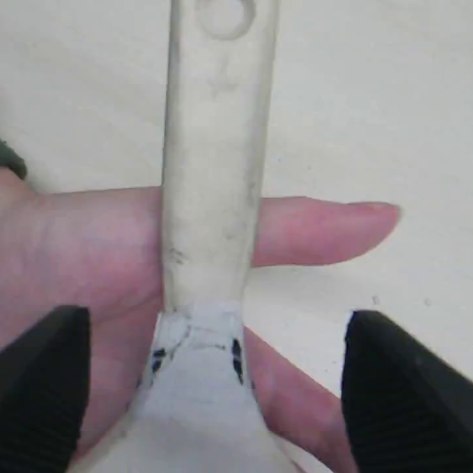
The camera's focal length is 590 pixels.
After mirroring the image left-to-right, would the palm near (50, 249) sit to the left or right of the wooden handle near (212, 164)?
right

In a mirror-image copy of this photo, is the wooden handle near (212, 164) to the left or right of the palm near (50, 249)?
left

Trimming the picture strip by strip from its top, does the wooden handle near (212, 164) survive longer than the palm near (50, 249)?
no

